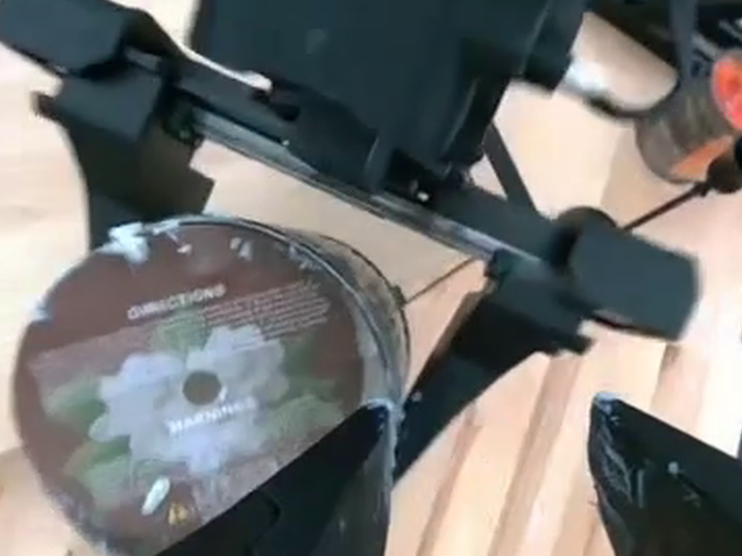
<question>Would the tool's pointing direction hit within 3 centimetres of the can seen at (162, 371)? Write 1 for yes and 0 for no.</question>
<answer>0</answer>
